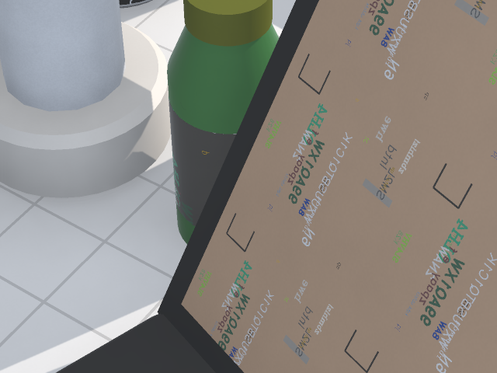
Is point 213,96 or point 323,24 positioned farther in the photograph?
point 213,96

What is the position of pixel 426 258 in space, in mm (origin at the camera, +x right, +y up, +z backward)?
(52, -21, -342)

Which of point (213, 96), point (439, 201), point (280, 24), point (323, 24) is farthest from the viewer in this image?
point (280, 24)

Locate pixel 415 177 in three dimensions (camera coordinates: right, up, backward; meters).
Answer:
(0.049, 0.003, -0.343)

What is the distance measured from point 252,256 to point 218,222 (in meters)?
0.02

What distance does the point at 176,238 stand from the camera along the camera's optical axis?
18.37 inches

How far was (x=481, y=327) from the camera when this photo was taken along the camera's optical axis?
0.33m

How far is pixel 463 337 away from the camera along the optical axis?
33.4 centimetres

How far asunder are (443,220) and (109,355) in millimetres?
138

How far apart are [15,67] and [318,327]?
0.549ft

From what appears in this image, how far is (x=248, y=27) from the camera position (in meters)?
0.39

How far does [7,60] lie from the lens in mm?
460

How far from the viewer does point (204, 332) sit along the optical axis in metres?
0.41

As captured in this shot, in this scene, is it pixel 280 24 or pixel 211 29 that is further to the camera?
pixel 280 24

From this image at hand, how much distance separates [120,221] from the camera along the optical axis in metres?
0.47

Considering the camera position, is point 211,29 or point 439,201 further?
point 211,29

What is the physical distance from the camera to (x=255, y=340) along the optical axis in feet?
1.29

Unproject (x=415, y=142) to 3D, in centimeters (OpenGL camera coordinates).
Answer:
(4.8, 1.3, -34.3)

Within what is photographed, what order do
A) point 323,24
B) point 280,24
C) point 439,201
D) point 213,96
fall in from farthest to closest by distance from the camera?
point 280,24, point 213,96, point 323,24, point 439,201

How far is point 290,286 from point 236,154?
0.160ft

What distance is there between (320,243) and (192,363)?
72mm

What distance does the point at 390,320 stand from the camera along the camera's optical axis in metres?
0.35

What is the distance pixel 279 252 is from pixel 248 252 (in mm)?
15
